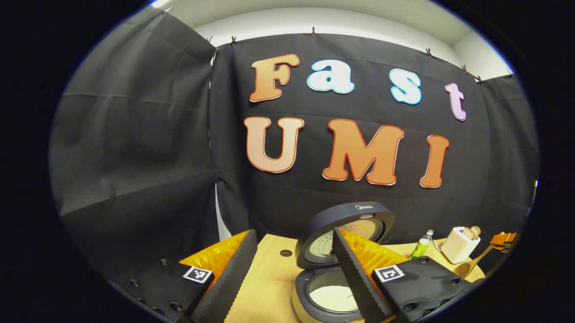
> How much distance separates the camera from the spot at (217, 77) (mm)? Just the number.
867
> Please tell me the depth of the spot at (290, 279) as seen from the camera. I need it in mm. Just the number.
476
> Work out how far the spot at (417, 165) is from the camera's viewpoint. I need it in mm. Just the number.
624
> Calculate the distance from the spot at (273, 178) to the spot at (290, 279). I need it in mm. Just the number.
578
> Which of these two is further from the camera: the spot at (273, 178), the spot at (166, 154)?
spot at (273, 178)
